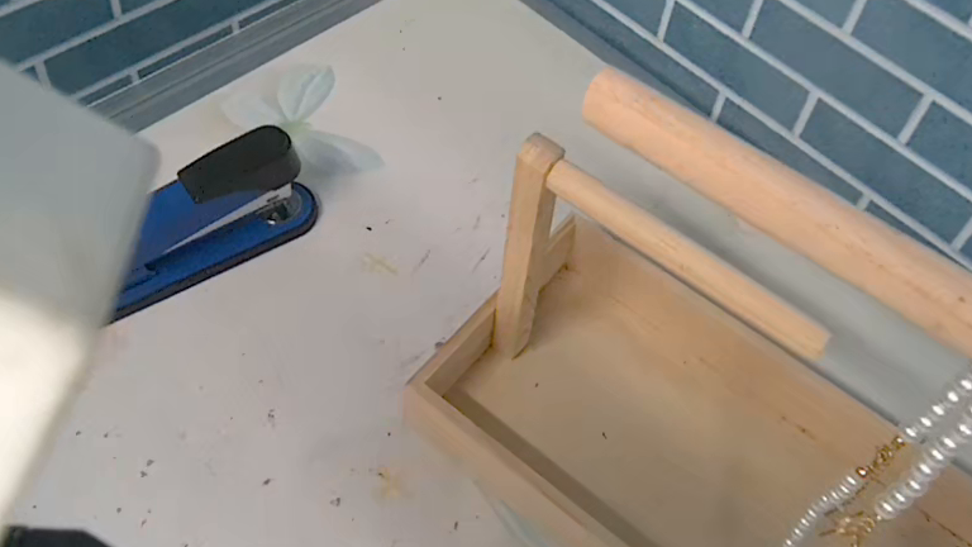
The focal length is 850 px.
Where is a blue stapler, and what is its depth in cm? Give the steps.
Position in the image: (237, 203)
Edge pixels: (178, 175), (222, 270)
Apparent span = sqrt((222 - 178)**2 + (270 - 175)**2) = 105 px
Real span ~ 5.8 cm
Depth = focal length * real span / apparent span = 850 * 5.8 / 105 = 47.0 cm
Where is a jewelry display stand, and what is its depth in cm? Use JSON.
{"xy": [625, 398], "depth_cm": 48.5}
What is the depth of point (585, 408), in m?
0.478
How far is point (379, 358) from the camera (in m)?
0.484
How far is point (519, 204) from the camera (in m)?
0.391
